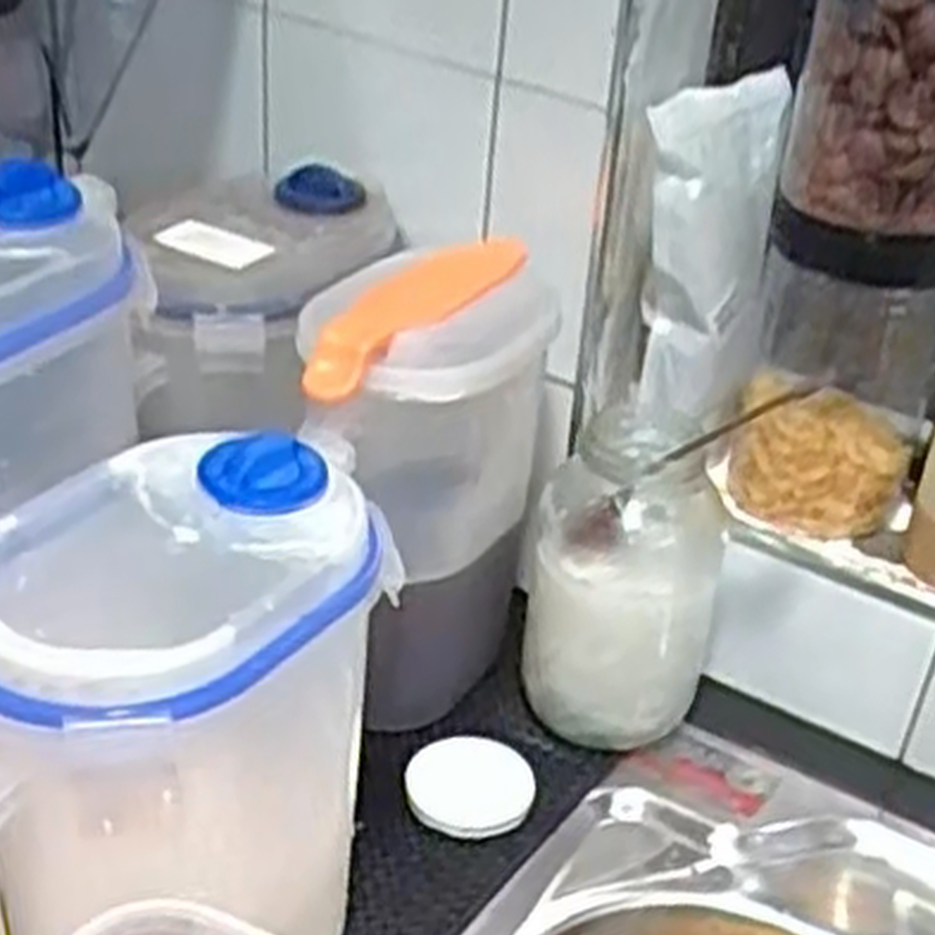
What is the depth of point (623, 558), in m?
0.718
